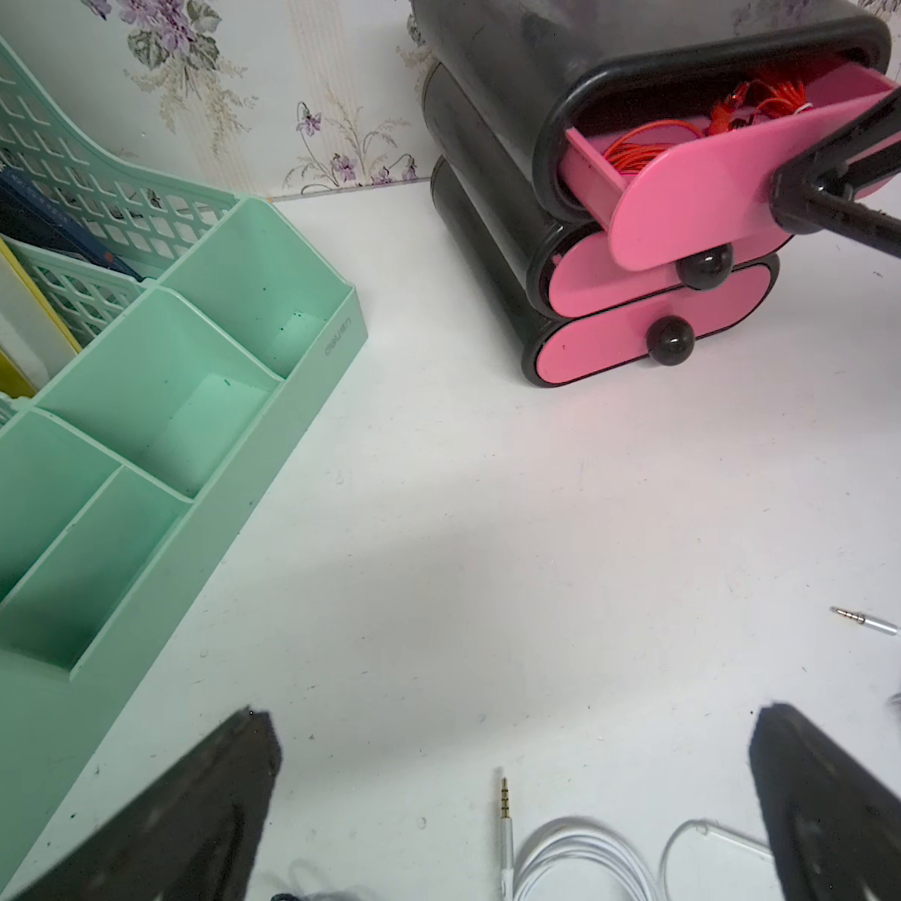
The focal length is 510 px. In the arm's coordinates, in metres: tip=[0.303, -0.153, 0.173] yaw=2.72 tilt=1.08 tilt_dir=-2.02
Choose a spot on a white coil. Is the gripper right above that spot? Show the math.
White coil: pixel (587, 851)
Spot straight below the gripper: (499, 782)
Offset right in the picture ≈ 0.038 m
Offset up in the picture ≈ -0.024 m
Picture right, in the arm's axes = (cos(yaw), sin(yaw)) = (cos(2.72), sin(2.72)) = (-0.912, 0.409)
Picture up, in the arm's axes = (-sin(yaw), cos(yaw)) = (-0.409, -0.912)
Move = offset right × picture right + offset up × picture up = 0.038 × (-0.912, 0.409) + (-0.024) × (-0.409, -0.912) = (-0.025, 0.037) m
Target = tip + move = (0.303, -0.153) + (-0.025, 0.037) = (0.278, -0.116) m
Distance to move = √((-0.025)² + 0.037²) = 0.045 m
Lined up (within 0.02 m)? 0.045 ≥ 0.02, so no
